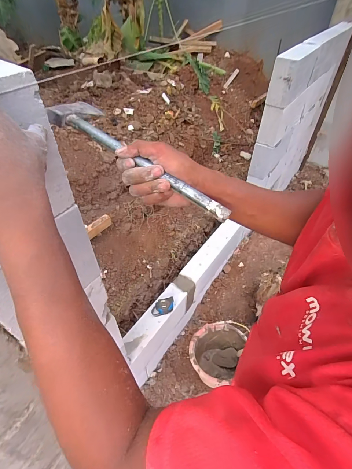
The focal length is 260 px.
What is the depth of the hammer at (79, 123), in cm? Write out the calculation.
Edge pixels: (47, 108), (230, 213)
True size across the line of sight ≈ 32.2 cm
Size in pixels = √((230 - 47)² + (213 - 108)²) = 211 px
Depth = focal length · true size / size in pixels = 260 · 32.2 / 211 = 39.7 cm
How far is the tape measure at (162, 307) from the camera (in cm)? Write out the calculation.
Edge pixels: (152, 308), (173, 308)
True size across the line of sight ≈ 9.5 cm
Size in pixels = 173 - 152 = 21 px
Depth = focal length · true size / size in pixels = 260 · 9.5 / 21 = 117.6 cm
